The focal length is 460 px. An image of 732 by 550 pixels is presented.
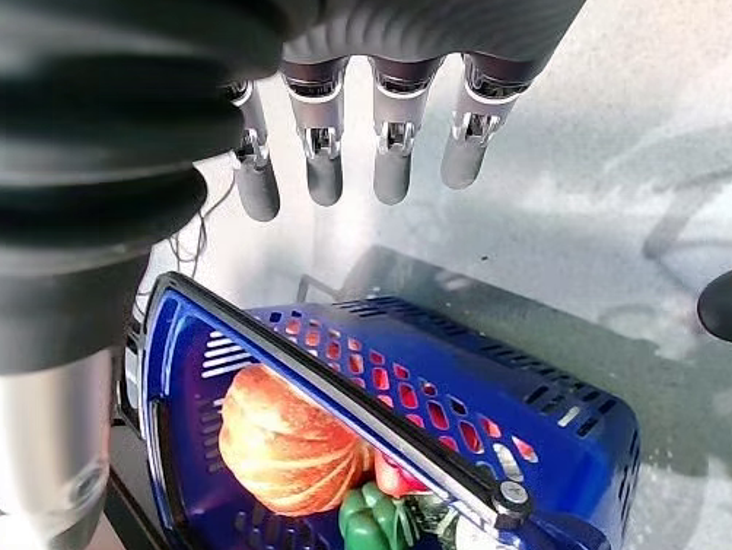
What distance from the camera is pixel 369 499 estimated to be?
0.482 m

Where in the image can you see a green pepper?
(376,528)

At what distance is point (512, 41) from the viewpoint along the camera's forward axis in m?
0.092

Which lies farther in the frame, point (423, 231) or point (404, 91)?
point (423, 231)

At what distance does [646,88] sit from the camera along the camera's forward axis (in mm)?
503

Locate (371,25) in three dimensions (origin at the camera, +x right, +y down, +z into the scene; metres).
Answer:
(0.001, -0.040, 0.078)

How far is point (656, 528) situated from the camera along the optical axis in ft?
1.748

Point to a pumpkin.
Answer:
(285, 441)

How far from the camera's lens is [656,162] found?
1.655 ft

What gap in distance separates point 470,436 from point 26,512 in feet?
0.920

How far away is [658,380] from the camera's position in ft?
1.702

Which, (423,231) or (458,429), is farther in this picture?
(423,231)

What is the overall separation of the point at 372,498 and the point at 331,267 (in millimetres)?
433

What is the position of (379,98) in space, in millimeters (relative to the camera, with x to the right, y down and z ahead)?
(4, -54, 147)

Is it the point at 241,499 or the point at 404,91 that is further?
the point at 241,499

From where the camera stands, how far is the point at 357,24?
7.6 cm

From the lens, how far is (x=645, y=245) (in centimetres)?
51.7

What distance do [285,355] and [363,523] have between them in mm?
258

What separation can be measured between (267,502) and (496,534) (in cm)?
32.7
